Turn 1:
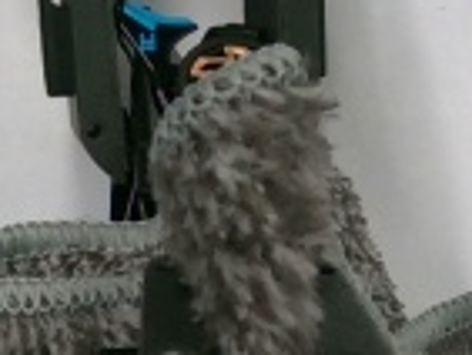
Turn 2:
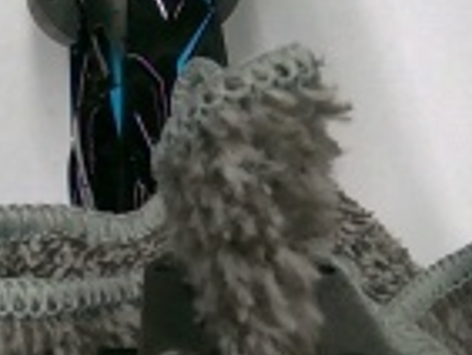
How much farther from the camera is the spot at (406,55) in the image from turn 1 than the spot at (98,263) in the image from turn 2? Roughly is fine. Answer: 14 centimetres
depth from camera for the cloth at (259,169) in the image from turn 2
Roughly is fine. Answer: about 9 centimetres
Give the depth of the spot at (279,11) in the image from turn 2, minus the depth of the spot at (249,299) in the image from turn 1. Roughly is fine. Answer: 17 centimetres
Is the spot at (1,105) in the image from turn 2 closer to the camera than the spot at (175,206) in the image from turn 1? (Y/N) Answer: N
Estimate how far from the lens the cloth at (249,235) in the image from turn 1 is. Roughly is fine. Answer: about 8 centimetres
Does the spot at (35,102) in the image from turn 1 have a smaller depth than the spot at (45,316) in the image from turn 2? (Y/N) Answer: N
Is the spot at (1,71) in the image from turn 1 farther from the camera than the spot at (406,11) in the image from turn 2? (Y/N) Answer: N
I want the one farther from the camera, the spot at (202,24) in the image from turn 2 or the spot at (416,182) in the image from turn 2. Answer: the spot at (416,182) in the image from turn 2
